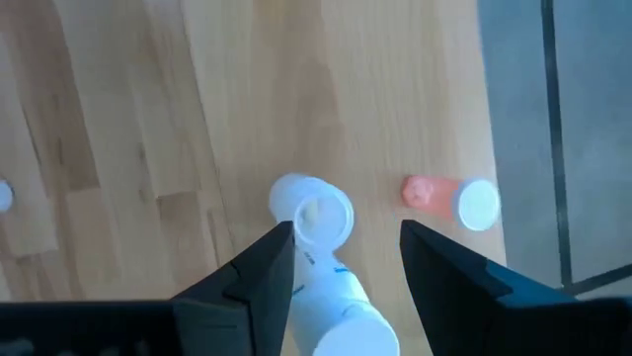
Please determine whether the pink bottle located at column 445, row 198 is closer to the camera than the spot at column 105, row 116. yes
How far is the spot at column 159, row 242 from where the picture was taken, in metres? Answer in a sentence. The distance from the camera to the spot at column 159, row 242 is 0.317 m.
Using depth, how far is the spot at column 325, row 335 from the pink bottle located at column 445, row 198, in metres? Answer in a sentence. The spot at column 325, row 335 and the pink bottle located at column 445, row 198 sit about 0.100 m from each other.
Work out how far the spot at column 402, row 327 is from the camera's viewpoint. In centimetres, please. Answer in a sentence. The distance between the lens and the spot at column 402, row 327 is 22.8 cm.
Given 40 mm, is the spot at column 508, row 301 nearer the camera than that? no
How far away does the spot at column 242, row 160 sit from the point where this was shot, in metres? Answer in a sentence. Measured from the camera, the spot at column 242, row 160 is 0.189 m away.
